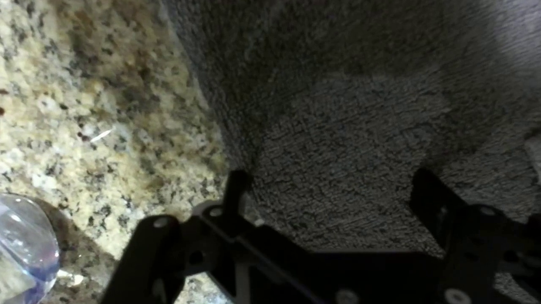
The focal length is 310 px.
<question>What's the depth of the spot at [159, 126] in this frame? Use meters. Roughly is fine.</question>
<answer>about 0.16 m</answer>
<question>Find the distance between the spot at [30, 103] and the camera. Use meters. Roughly is fine.</question>
<answer>about 0.15 m</answer>
<question>What's the distance from my viewpoint to the spot at [17, 96]? Use meters. Roughly is fine.</question>
<answer>about 0.15 m</answer>
<question>ok so the spot at [178, 185] and the spot at [299, 20], which one is further away from the camera in this shot</question>
<answer>the spot at [178, 185]</answer>
<question>Depth reading at the speckled stone counter at [127, 160]? Use meters. Roughly is fine.</question>
<answer>about 0.16 m</answer>
<question>Given 0.35 m, is the dark grey towel at [346, 122] nearer the camera than that?</question>
<answer>yes</answer>
